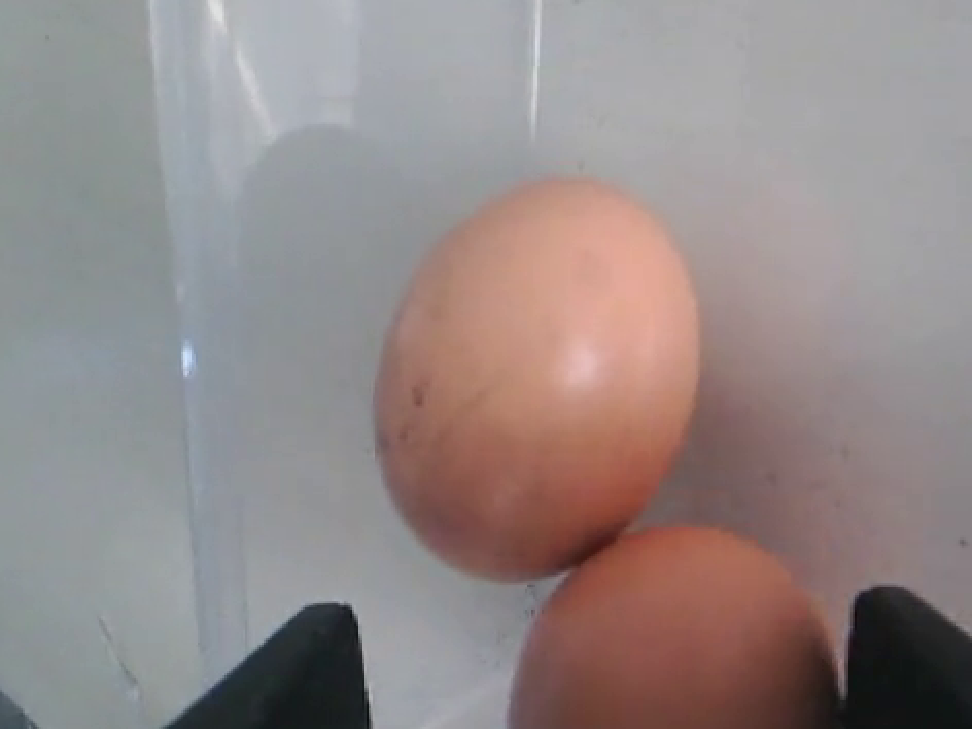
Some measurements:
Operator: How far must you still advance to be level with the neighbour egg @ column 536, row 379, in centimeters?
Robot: 1.1 cm
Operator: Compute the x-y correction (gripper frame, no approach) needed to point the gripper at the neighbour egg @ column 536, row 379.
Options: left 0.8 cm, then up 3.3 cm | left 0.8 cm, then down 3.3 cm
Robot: left 0.8 cm, then up 3.3 cm
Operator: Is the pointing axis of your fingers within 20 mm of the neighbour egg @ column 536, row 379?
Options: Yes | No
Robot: No
